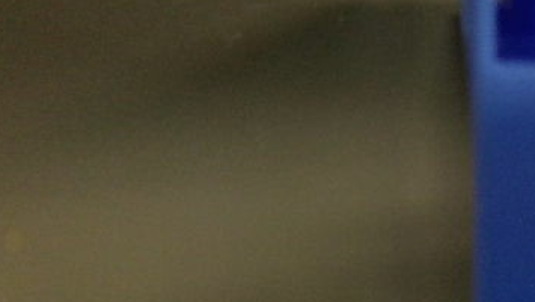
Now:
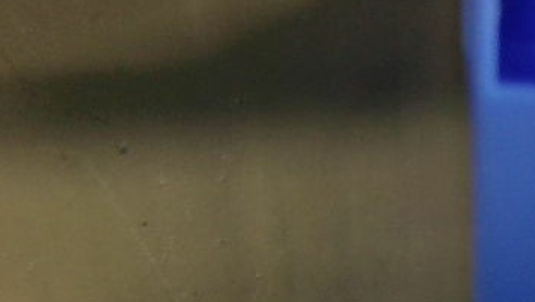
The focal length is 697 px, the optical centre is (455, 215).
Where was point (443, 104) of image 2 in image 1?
out of view
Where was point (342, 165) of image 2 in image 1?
out of view
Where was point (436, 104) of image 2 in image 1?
out of view
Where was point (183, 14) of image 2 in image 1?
out of view
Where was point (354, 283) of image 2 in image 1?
out of view
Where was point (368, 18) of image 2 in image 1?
out of view
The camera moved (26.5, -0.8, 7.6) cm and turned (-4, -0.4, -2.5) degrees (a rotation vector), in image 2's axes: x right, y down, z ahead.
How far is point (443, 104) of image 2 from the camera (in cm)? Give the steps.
Match in image 1: out of view, so can't triangulate
Estimated depth ≈ 19.1 cm
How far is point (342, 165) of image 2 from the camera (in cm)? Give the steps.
Match in image 1: out of view, so can't triangulate
Estimated depth ≈ 19.6 cm
